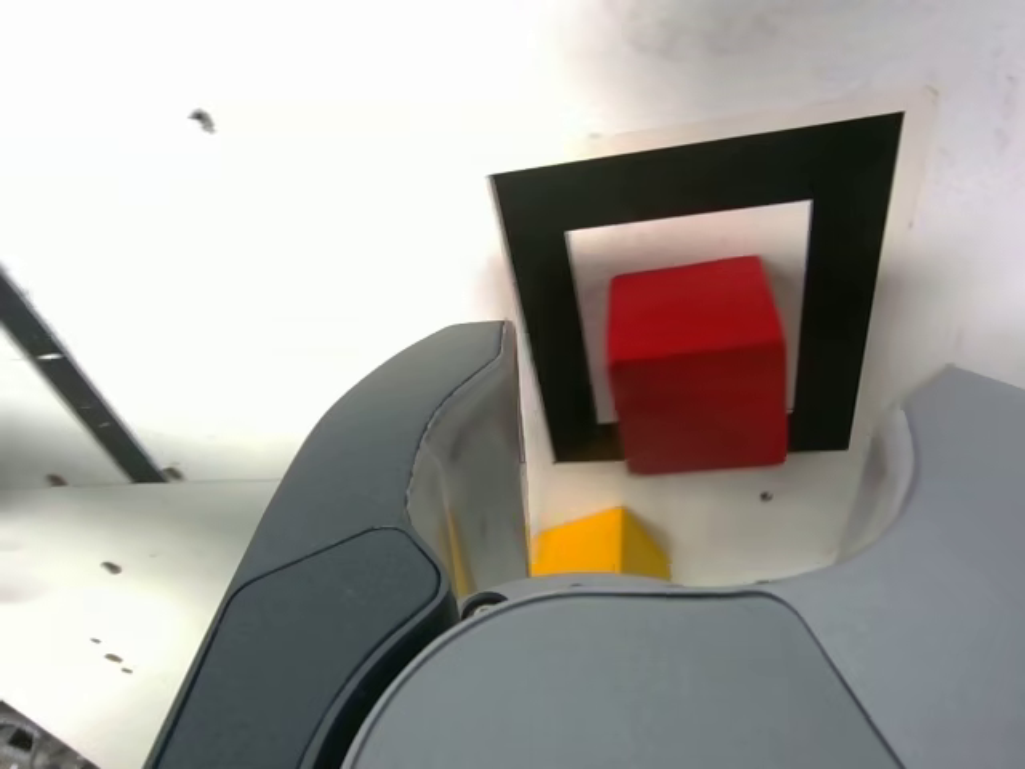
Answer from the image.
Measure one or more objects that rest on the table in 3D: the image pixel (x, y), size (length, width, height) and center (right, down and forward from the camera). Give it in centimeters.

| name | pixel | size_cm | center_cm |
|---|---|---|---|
| red cube | [697, 358] | [3.9, 3.9, 4.0] | [4.8, -0.7, 16.6] |

